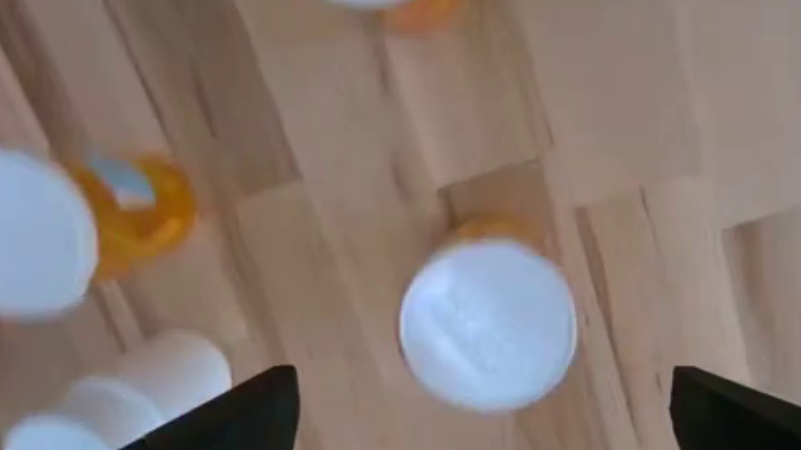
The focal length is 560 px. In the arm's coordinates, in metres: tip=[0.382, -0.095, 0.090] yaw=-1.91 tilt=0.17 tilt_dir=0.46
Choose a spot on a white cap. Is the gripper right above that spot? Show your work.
White cap: pixel (486, 325)
Going straight down, the gripper lands at: (497, 336)
Offset right in the image ≈ -0.002 m
Offset up in the image ≈ 0.003 m
Image right, in the arm's axes = (cos(yaw), sin(yaw)) = (cos(-1.91), sin(-1.91)) = (-0.333, -0.943)
Image up, in the arm's axes = (-sin(yaw), cos(yaw)) = (0.943, -0.333)
Move = offset right × image right + offset up × image up = -0.002 × (-0.333, -0.943) + 0.003 × (0.943, -0.333) = (0.003, 0.001) m
Target = tip + move = (0.382, -0.095) + (0.003, 0.001) = (0.385, -0.094) m
Distance to move = √(0.003² + 0.001²) = 0.003 m
Lined up (within 0.02 m)? 0.003 < 0.02, so yes
